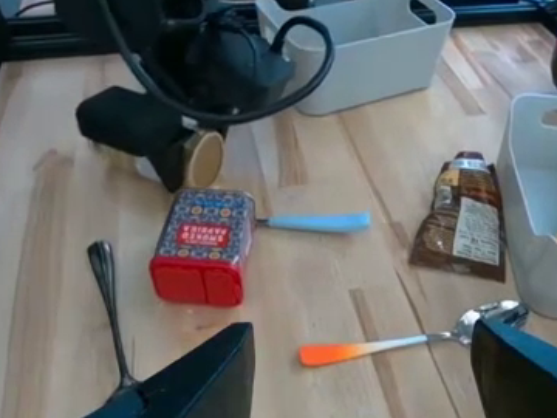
**To approach the black spoon at (x=101, y=251) from its side facing toward the gripper, should you come in from the left or right, in the camera's view?**
Right.

**If the black spoon at (x=101, y=251) were moved to the other side of the brown snack packet at (x=458, y=245), which way would it travel in the picture, left or right?**
Right.

**If the red pack at (x=203, y=243) tows the brown snack packet at (x=458, y=245) behind it, which way is the pair heading in the image, left or right?**
Left.

